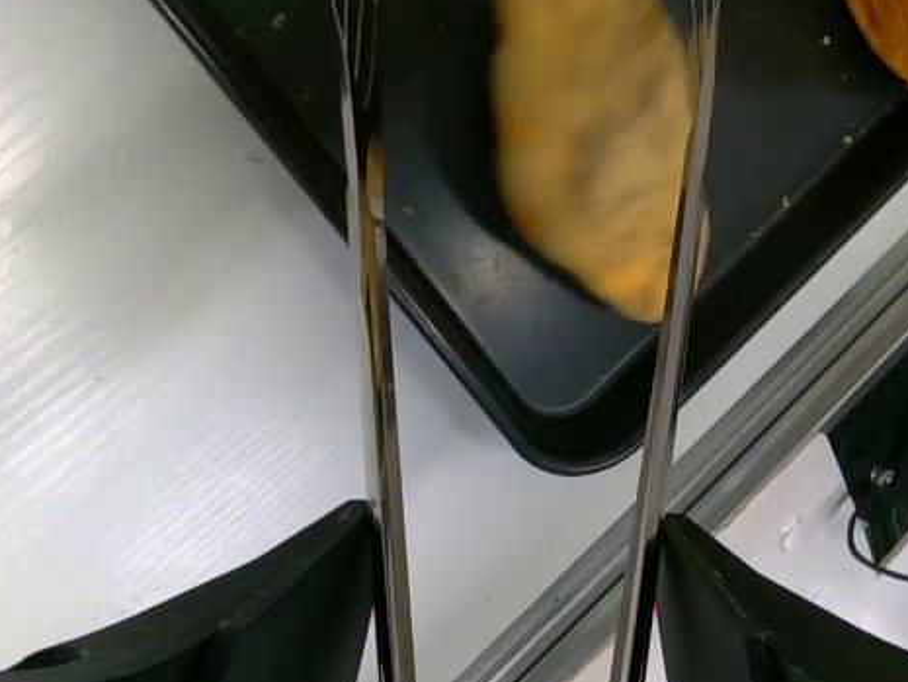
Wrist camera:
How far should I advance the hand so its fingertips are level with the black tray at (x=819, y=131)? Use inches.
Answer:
8.3 in
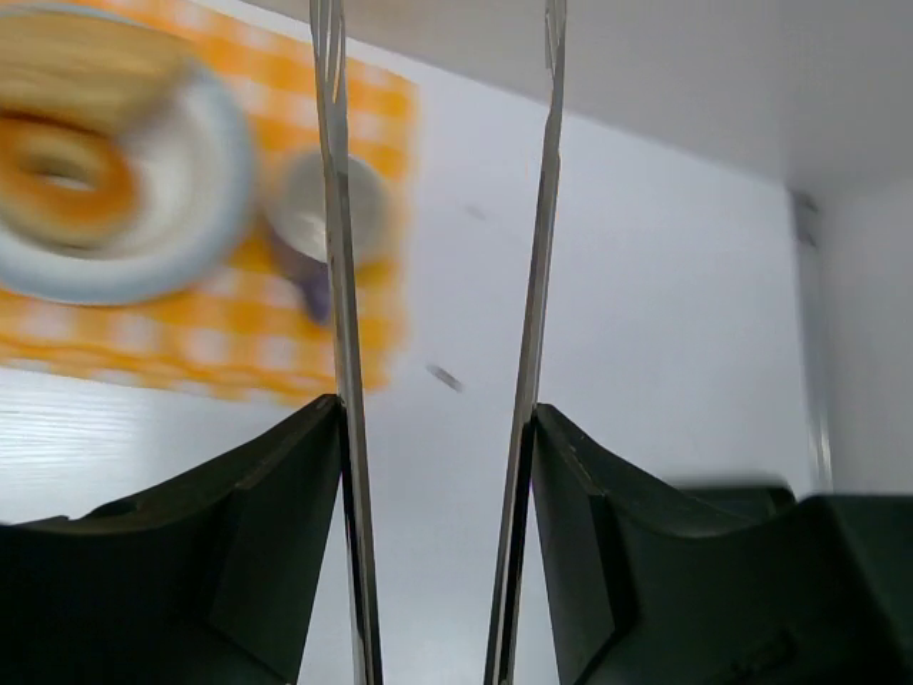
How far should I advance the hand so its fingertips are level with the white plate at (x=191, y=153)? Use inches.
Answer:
11.3 in
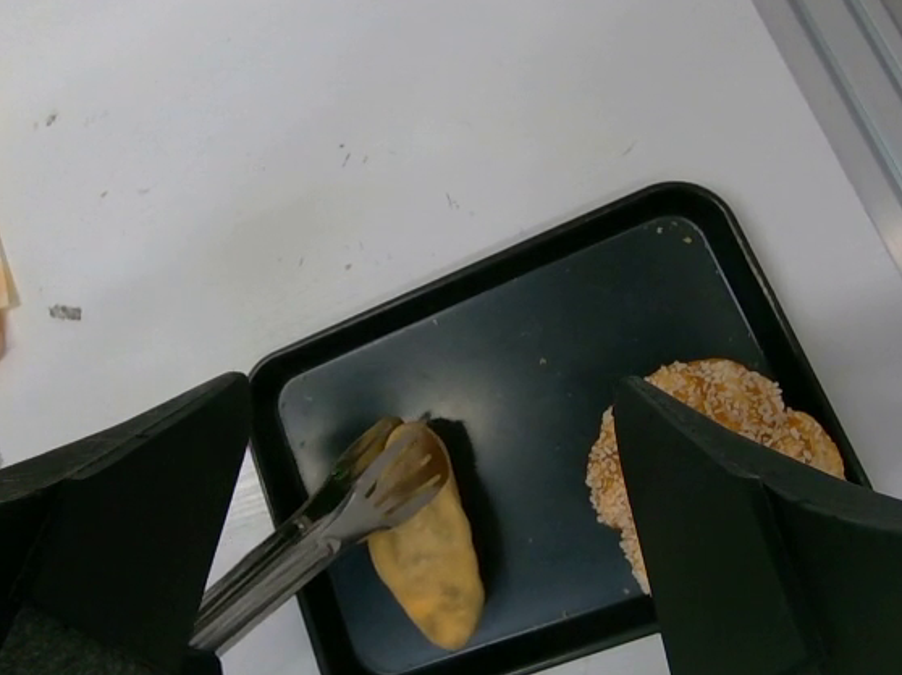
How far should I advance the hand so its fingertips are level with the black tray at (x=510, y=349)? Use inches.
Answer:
6.5 in
